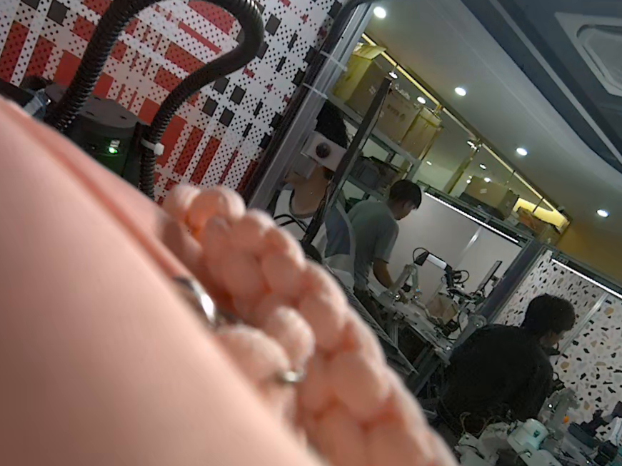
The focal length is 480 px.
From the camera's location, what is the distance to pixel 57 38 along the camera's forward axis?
58.2 cm

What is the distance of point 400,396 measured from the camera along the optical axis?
0.360 feet

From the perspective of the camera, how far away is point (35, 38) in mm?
570

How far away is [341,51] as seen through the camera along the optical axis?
0.76 metres

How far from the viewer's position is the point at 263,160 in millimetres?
784

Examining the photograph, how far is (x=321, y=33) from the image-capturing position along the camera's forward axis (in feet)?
2.50

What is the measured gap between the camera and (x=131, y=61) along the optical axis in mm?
635
